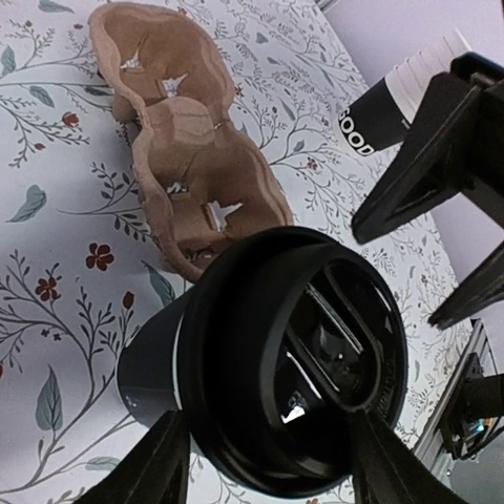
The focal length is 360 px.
If the carrier located at (188, 158) started tipping sideways toward the cup located at (293, 347), which side of the carrier located at (188, 158), left or right as the camera sees it, would need a brace? right
Dragging a cursor across the photo from the right edge to the left edge, which would it pass first, the carrier located at (188, 158) or the cup located at (293, 347)? the cup
